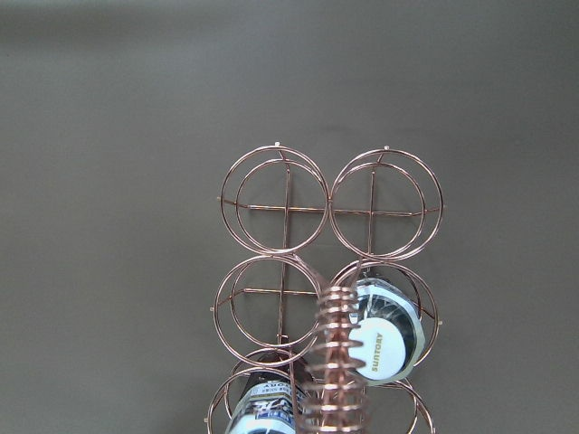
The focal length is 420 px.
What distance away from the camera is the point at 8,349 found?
1.542 feet

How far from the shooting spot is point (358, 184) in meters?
0.443

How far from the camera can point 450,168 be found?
0.435m

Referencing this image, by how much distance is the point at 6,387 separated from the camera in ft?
1.538

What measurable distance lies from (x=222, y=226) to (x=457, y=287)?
0.253 meters

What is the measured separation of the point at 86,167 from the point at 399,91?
0.351 metres

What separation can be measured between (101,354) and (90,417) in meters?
0.070

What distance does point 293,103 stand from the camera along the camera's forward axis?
1.480 ft

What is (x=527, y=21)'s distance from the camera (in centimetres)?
43.2

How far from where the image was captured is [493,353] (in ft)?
1.395

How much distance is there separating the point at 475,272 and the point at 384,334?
0.593 feet

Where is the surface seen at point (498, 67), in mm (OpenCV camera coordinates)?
(216, -157, 433)

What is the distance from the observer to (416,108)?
0.440 meters

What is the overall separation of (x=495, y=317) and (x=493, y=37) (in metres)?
0.289

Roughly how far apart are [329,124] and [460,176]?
0.480ft

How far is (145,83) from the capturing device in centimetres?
46.6

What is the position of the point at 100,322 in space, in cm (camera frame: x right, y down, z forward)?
(-20.8, 11.3, 46.2)

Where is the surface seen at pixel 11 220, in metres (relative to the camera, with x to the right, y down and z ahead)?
(-0.315, 0.001, 0.474)

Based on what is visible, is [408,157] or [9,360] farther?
[9,360]

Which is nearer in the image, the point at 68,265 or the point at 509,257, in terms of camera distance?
the point at 509,257

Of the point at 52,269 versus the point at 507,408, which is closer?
the point at 507,408
